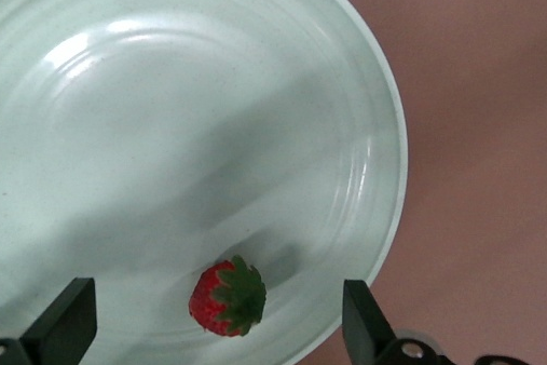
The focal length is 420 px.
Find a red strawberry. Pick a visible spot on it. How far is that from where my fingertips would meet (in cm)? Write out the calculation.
Where the fingertips would meet: at (220, 288), depth ≈ 16.4 cm
Red strawberry: at (228, 298), depth ≈ 17.6 cm
Ahead = object depth - fingertip depth = 17.6 - 16.4 = 1.2 cm
Right of the fingertips ≈ 0.2 cm
Down from the fingertips ≈ 0.9 cm
Total distance = √(ahead² + right² + down²) = √(1.2² + 0.2² + 0.9²) = 1.5 cm
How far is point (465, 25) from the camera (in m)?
0.192
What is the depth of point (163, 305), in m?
0.189
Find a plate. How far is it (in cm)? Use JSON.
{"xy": [144, 98], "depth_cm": 16.9}
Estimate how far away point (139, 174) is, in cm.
17.6
